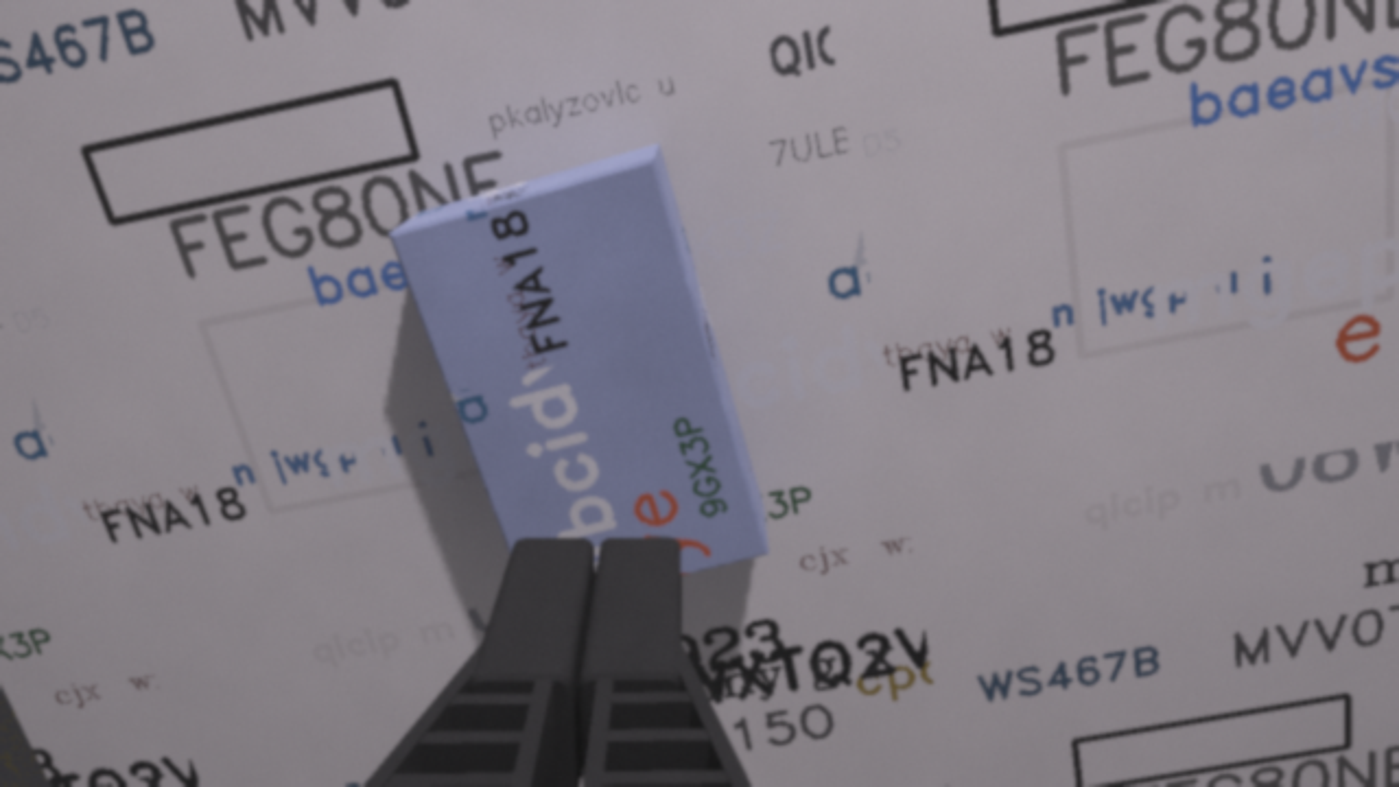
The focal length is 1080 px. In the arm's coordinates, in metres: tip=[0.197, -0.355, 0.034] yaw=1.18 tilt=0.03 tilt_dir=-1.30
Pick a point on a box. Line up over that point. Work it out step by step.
Box: at (586, 361)
Spot straight below the gripper: (642, 356)
Gap right in the picture ≈ -0.011 m
Gap up in the picture ≈ -0.001 m
Picture right, in the arm's axes = (cos(yaw), sin(yaw)) = (cos(1.18), sin(1.18)) = (0.381, 0.925)
Picture up, in the arm's axes = (-sin(yaw), cos(yaw)) = (-0.925, 0.381)
Move = gap right * picture right + gap up * picture up = -0.011 * (0.381, 0.925) + (-0.001) * (-0.925, 0.381) = (-0.003, -0.011) m
New position = tip + move = (0.197, -0.355) + (-0.003, -0.011) = (0.194, -0.366) m
Distance to move = sqrt((-0.003)^2 + (-0.011)^2) = 0.011 m
Lined up to begin with (within 0.02 m)? 0.011 < 0.02, so yes
